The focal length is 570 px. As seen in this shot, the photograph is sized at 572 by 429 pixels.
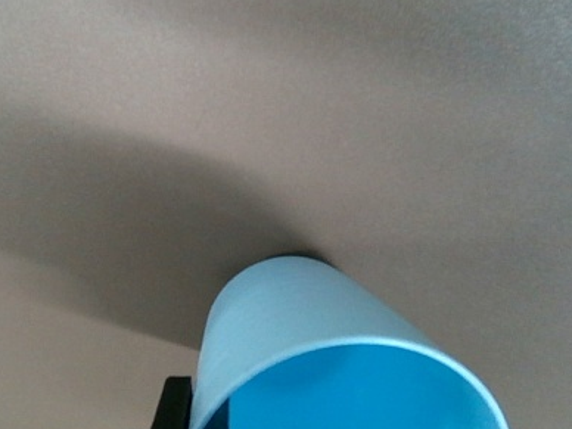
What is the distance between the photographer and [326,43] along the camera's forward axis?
16.2 cm

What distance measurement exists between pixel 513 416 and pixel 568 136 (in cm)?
11.7

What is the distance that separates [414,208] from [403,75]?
0.143 ft

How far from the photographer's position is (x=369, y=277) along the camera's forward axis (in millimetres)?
200

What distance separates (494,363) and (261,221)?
105 mm

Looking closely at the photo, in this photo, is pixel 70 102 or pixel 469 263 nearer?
pixel 70 102

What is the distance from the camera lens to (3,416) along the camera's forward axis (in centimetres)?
23.5

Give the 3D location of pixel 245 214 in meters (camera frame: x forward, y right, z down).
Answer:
(0.188, -0.014, 0.000)

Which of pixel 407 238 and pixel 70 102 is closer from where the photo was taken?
pixel 70 102

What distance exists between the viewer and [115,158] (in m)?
0.178

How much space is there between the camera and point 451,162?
18.0cm

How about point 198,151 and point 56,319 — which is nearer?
point 198,151

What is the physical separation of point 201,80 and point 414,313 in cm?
11.1

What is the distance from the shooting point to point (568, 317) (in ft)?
0.685

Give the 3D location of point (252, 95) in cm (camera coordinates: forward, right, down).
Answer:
(16.9, -1.0, -3.5)

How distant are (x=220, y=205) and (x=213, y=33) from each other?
0.055 meters

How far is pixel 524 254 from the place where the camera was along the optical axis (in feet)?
0.643

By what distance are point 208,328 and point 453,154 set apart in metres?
0.094

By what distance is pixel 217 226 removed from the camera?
190 mm

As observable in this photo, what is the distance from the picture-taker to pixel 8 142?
0.573 ft

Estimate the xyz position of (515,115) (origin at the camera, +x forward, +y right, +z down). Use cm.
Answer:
(17.3, 6.6, -2.9)
